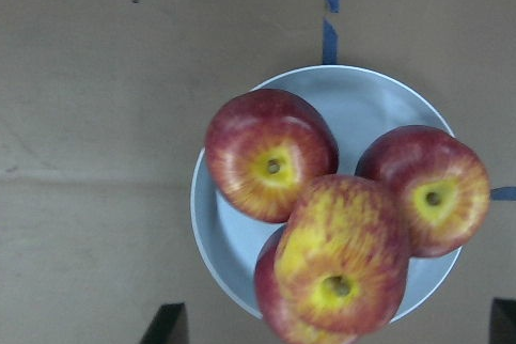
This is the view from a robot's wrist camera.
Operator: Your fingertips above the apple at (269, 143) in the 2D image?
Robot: No
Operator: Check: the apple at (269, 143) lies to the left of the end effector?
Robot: Yes
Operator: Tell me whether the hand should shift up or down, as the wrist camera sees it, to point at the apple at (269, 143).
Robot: up
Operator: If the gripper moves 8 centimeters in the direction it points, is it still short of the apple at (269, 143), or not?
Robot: Yes
